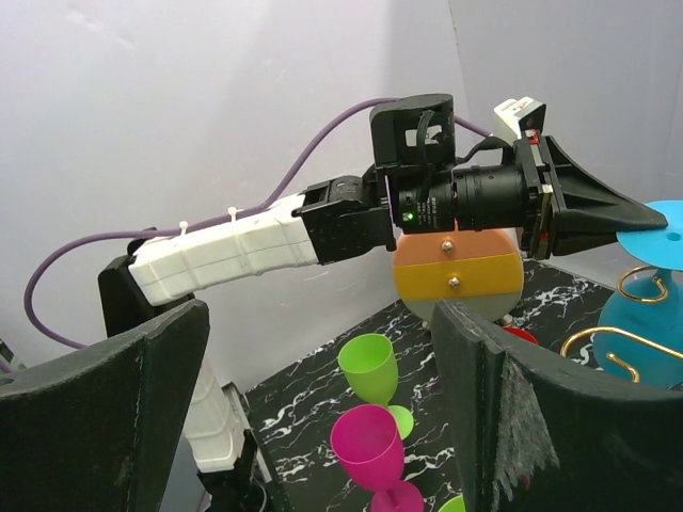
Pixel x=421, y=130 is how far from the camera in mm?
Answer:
325 mm
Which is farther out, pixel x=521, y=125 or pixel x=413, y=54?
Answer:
Pixel x=413, y=54
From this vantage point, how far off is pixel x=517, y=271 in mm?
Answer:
717 mm
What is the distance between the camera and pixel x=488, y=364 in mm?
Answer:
96 mm
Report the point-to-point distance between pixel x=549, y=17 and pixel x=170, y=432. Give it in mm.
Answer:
845 mm
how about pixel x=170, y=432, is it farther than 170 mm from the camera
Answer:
No
